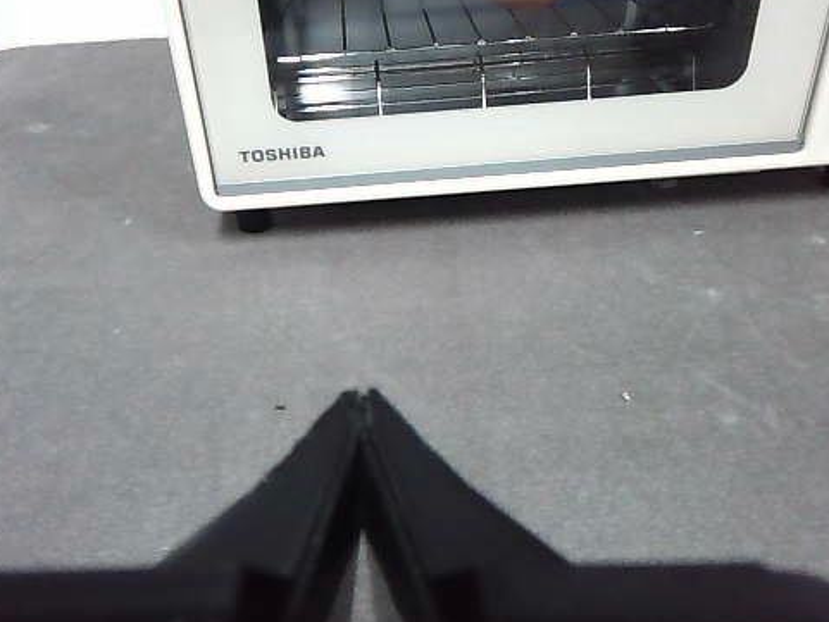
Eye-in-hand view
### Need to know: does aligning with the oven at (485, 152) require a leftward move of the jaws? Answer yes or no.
no

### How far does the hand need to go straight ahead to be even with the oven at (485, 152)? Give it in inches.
11.0

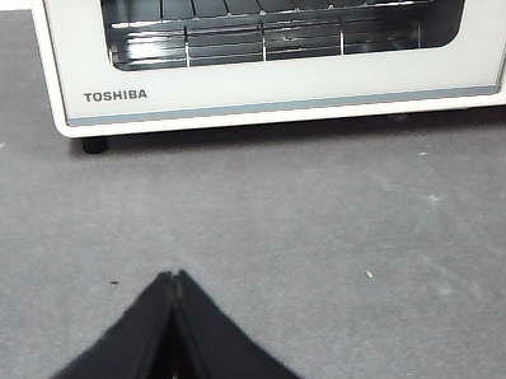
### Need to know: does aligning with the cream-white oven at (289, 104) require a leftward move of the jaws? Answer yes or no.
no

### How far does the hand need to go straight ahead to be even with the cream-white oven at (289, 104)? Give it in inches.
10.9

